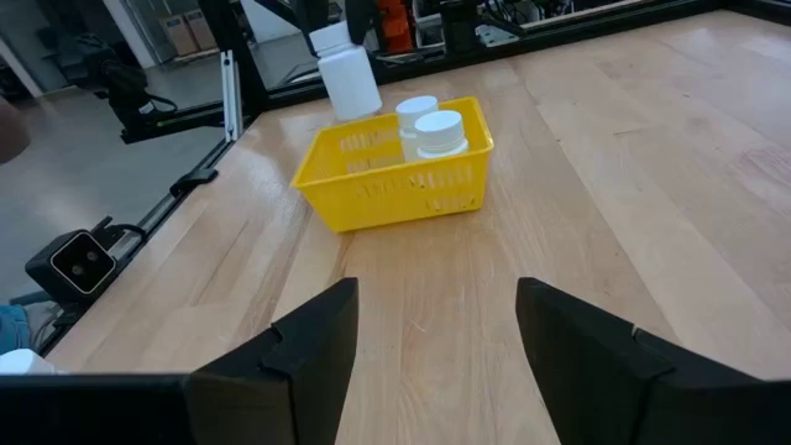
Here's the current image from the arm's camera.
how far is the basket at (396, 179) off the gripper centerline, left or right? Roughly is fine.
Answer:
Left 12 mm
